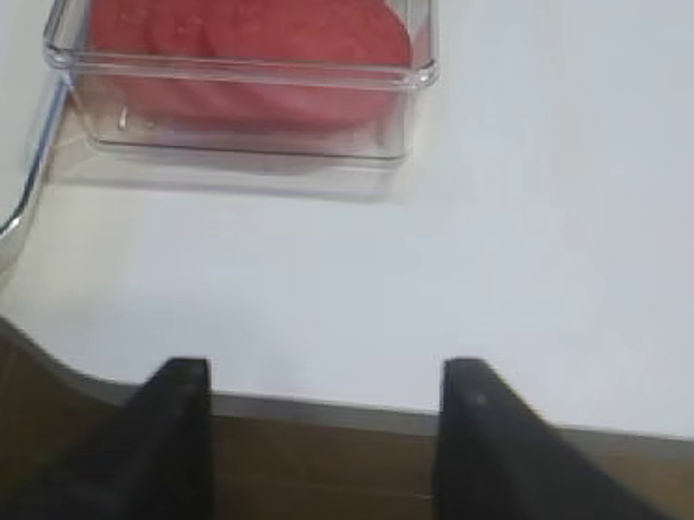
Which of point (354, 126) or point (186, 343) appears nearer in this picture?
point (186, 343)

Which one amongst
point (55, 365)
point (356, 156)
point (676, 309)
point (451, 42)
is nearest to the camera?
point (55, 365)

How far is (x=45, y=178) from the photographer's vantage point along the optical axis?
322 mm

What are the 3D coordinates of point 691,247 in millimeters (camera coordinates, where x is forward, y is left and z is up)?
(318, -118, 4)

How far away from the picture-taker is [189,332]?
0.955ft

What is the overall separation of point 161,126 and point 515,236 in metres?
0.13

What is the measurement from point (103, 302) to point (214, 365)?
0.04 m

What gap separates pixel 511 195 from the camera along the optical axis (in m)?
0.33

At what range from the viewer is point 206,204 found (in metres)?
0.32

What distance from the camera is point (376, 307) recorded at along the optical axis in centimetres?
29.9

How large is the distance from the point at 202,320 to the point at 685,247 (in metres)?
0.17

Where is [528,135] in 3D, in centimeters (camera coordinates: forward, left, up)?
(34.4, -6.8, 4.7)

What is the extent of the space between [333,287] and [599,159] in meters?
0.11

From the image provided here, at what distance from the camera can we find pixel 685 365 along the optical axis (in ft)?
0.96

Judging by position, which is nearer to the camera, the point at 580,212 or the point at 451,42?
the point at 580,212

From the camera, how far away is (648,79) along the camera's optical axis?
1.190 feet

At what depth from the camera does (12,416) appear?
3.431 ft

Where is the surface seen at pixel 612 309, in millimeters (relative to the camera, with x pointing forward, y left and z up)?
(303, -87, -16)

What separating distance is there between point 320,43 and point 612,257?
130 mm

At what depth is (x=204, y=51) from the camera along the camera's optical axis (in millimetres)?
323

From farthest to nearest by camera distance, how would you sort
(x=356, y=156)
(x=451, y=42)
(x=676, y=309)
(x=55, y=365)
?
(x=451, y=42)
(x=356, y=156)
(x=676, y=309)
(x=55, y=365)

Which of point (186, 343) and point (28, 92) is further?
point (28, 92)

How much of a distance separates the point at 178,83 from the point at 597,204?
15.3cm
